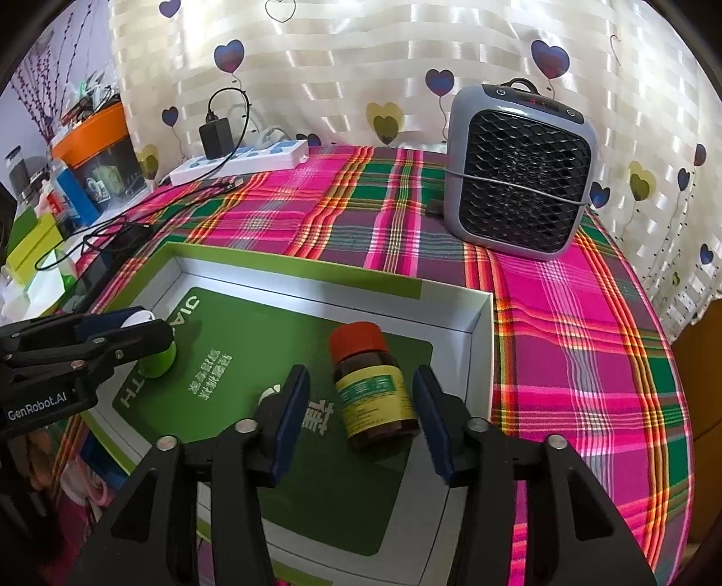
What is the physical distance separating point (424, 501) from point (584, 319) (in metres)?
0.168

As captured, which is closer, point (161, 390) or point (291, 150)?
point (161, 390)

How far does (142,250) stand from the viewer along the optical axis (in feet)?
0.811

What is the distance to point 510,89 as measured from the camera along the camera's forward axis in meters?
0.125

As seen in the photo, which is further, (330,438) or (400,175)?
(400,175)

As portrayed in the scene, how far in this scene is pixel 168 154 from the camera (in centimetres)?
41.1

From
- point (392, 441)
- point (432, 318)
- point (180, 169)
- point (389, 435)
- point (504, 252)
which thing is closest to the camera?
point (389, 435)

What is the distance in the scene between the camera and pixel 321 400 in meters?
0.133

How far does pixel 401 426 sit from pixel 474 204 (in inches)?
6.31

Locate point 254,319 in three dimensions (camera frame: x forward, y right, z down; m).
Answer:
(0.169, -0.067, 0.011)

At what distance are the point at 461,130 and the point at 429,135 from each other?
0.267m

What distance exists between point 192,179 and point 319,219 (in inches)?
11.93

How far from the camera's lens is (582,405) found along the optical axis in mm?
115

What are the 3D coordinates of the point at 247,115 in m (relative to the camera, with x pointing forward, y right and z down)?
(0.387, -0.201, -0.337)

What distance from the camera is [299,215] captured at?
0.256m

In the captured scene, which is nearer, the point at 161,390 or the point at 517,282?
the point at 161,390

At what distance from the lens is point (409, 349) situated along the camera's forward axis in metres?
0.150

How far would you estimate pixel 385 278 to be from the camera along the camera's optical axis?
145mm

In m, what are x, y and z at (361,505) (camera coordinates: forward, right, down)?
(0.098, 0.001, 0.089)

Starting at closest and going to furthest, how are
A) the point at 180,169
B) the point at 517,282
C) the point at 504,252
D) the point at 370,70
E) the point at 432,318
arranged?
the point at 432,318
the point at 517,282
the point at 504,252
the point at 370,70
the point at 180,169

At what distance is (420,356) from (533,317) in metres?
0.088

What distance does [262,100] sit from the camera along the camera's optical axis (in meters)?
0.360
